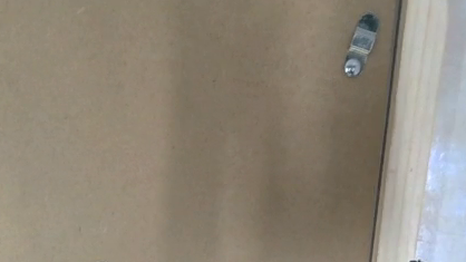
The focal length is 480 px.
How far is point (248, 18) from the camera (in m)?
0.190
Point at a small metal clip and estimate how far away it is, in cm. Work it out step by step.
Pixel: (366, 29)
Opposite edges: (351, 77), (372, 14)
Apparent size = sqrt((372 - 351)**2 + (77 - 14)**2) = 66 px
Physical size ~ 2.5 cm
Distance = focal length * physical size / apparent size = 480 * 2.5 / 66 = 18.2 cm
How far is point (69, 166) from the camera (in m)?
0.208
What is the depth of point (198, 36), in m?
0.193
